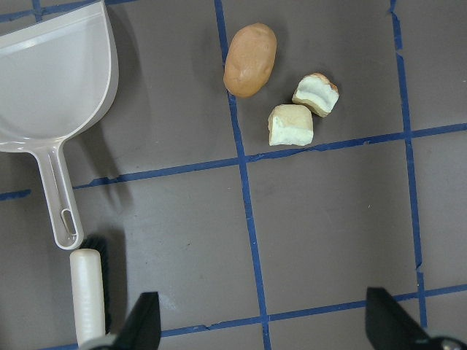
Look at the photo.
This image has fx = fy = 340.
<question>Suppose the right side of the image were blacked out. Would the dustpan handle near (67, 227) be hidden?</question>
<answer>No</answer>
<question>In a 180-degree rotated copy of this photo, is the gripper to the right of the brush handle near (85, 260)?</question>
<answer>No</answer>
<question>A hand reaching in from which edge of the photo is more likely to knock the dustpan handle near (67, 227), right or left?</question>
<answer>Left</answer>
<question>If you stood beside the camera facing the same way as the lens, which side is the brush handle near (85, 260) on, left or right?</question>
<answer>Left</answer>
